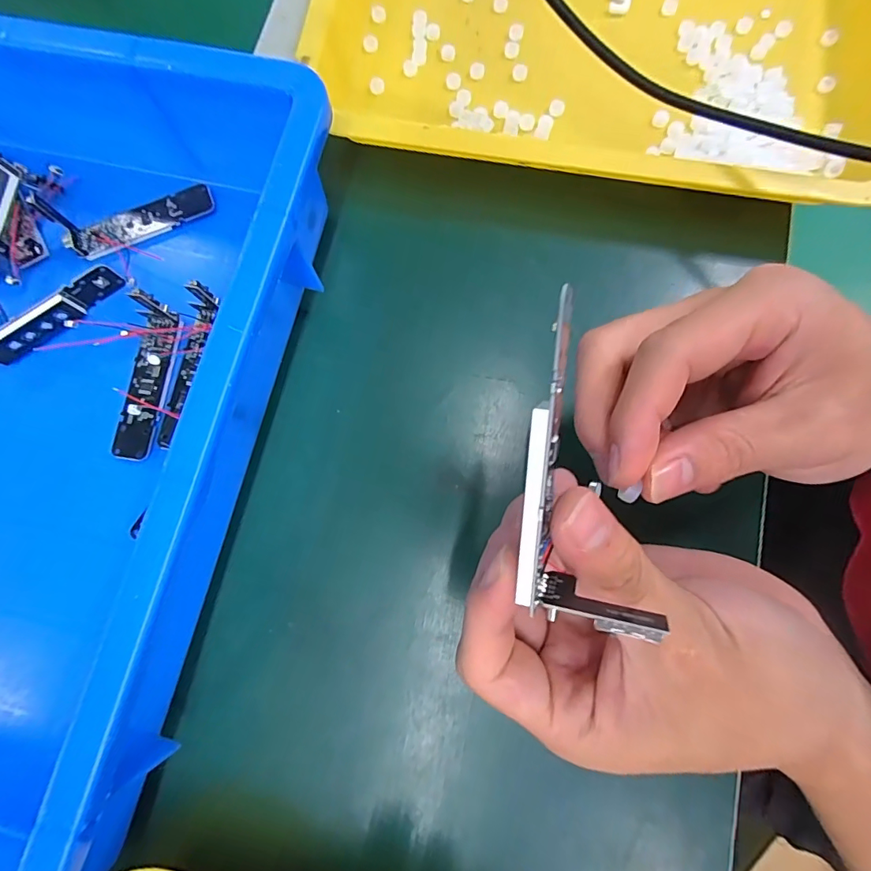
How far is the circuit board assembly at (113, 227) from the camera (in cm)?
24.8
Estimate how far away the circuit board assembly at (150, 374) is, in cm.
23.3
